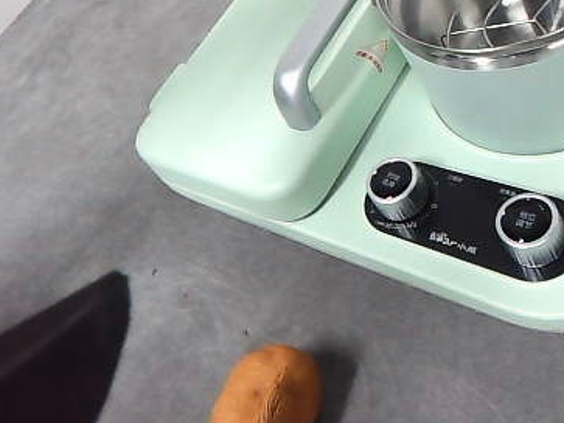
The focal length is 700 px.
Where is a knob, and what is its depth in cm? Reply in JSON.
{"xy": [529, 220], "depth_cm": 36.1}
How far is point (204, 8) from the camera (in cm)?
74.3
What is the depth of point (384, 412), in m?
0.41
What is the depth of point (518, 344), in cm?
39.8
